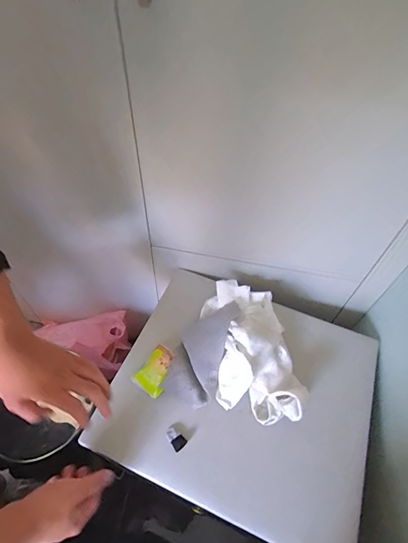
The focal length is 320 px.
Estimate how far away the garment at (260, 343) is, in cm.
52.5
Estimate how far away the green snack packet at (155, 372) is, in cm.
52.3
